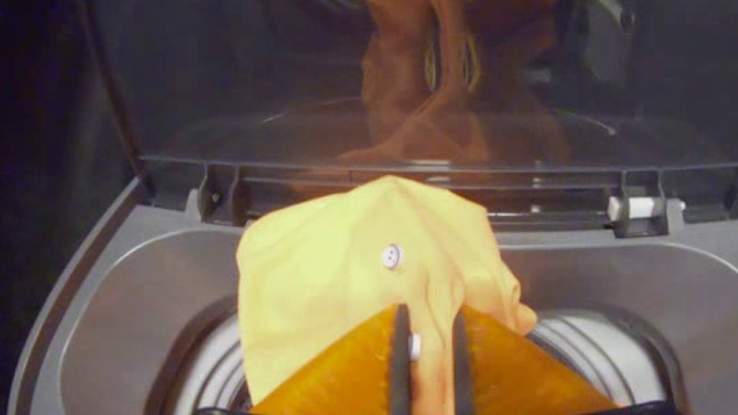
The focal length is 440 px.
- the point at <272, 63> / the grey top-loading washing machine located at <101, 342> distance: 20.3 centimetres
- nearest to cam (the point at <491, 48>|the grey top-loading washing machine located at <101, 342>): the point at <491, 48>
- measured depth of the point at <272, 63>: 19.7 centimetres
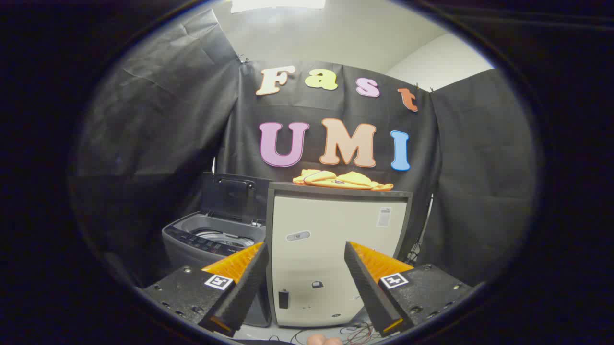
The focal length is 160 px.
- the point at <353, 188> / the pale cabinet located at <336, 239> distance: 15.5 centimetres
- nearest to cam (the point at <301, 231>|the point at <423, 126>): the point at <301, 231>
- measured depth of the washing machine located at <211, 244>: 39.2 centimetres
